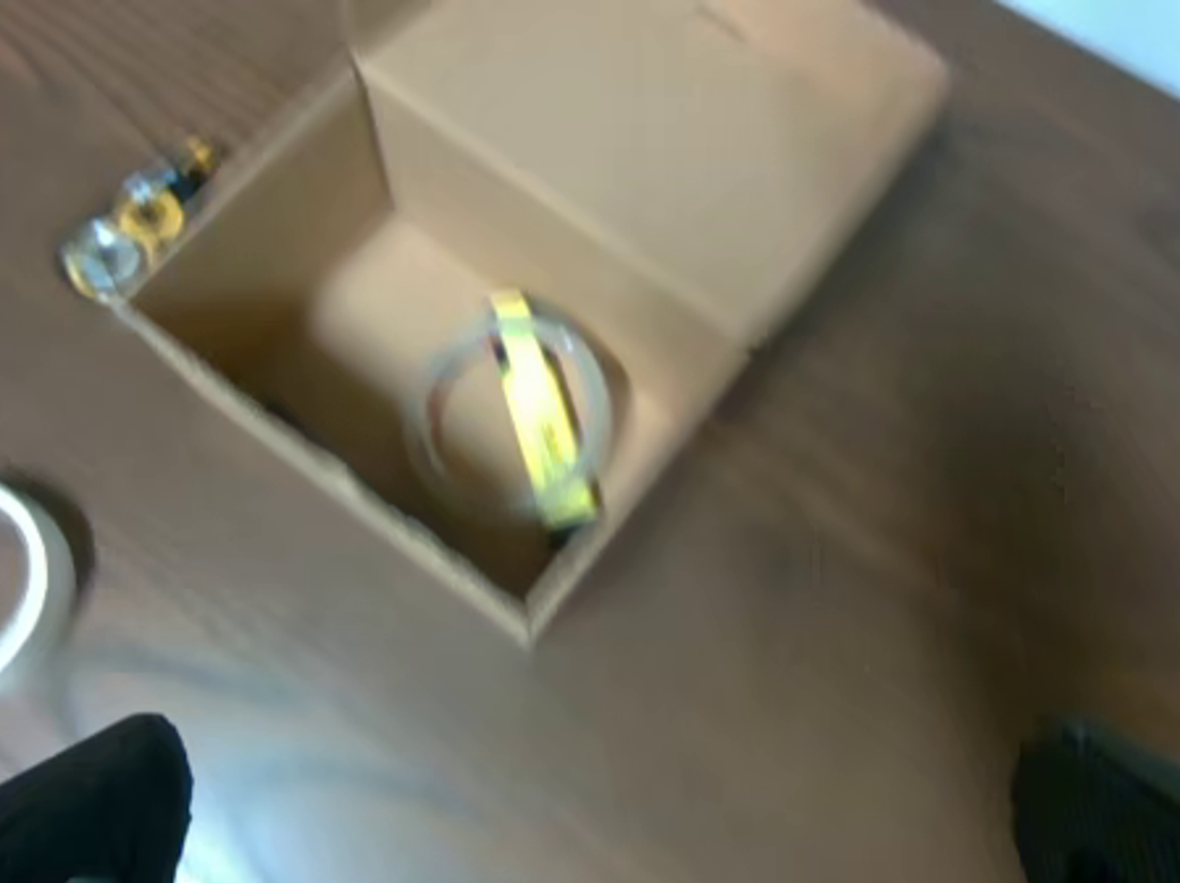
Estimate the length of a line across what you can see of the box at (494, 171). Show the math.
Actual size ≈ 19.9 cm
Edge pixels: (351, 59), (742, 366)
Size in pixels = √((742 - 351)² + (366 - 59)²) = 497 px
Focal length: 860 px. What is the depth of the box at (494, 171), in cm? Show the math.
Distance = focal length × actual size / size in pixels = 860 × 19.9 / 497 = 34.4 cm
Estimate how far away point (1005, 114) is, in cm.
48.7
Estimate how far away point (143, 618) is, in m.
0.37
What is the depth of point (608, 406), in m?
0.41
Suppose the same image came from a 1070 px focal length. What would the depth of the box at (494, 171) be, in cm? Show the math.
Distance = focal length × actual size / size in pixels = 1070 × 19.9 / 497 = 42.8 cm
